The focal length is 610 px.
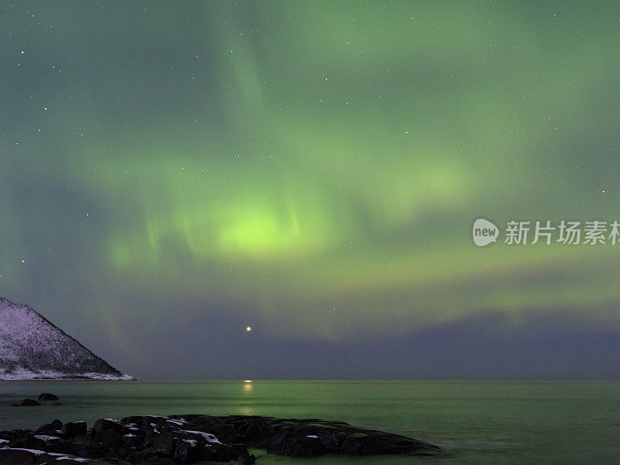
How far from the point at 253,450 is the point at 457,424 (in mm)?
28295

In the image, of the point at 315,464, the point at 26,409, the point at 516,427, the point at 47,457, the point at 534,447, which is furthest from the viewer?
the point at 26,409

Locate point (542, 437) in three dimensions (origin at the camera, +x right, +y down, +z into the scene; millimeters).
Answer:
(16909, 14889, 43728)

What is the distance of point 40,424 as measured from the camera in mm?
54832

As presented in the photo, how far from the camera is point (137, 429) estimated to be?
33712mm

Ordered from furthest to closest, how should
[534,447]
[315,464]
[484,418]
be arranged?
[484,418], [534,447], [315,464]

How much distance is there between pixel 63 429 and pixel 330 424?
17285 millimetres

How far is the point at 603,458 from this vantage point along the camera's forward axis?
111 ft

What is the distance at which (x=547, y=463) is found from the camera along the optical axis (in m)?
31.4

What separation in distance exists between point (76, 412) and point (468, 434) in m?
51.4

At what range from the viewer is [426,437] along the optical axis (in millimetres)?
42741

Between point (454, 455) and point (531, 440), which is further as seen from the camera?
point (531, 440)

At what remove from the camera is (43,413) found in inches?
2838

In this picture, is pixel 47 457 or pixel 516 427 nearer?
pixel 47 457

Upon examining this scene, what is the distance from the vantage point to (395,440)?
112 feet

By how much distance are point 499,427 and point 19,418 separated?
156ft

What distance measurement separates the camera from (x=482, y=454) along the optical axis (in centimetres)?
3432

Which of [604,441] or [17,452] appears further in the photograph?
[604,441]

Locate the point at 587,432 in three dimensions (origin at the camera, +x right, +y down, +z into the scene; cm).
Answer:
(2213, 1594, 4801)

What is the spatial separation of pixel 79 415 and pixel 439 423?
4068 cm

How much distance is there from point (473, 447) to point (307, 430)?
35.6 feet

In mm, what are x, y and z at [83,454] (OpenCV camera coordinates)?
(-10556, 10324, 28318)

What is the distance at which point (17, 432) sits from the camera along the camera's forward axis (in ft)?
117
